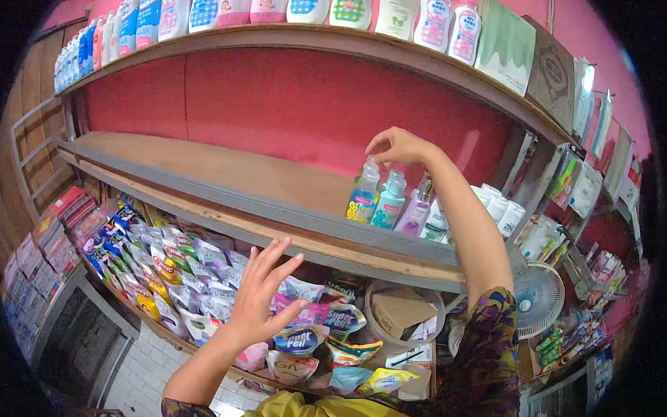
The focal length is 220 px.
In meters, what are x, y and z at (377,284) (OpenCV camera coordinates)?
(0.139, 0.236, 0.644)

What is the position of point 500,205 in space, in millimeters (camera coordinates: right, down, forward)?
(343, -7, 350)

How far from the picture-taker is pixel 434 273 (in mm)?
381

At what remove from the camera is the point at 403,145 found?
1.094 feet

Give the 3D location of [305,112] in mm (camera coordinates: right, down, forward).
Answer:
(-78, -273, 576)

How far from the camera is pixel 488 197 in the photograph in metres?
0.352

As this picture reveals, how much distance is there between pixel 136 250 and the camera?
53.7 centimetres

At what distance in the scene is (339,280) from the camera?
0.785 metres

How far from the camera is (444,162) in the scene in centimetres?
28.9

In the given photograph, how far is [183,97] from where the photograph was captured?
0.540 meters

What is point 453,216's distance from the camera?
0.927ft

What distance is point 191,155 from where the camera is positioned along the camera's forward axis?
1.751 feet
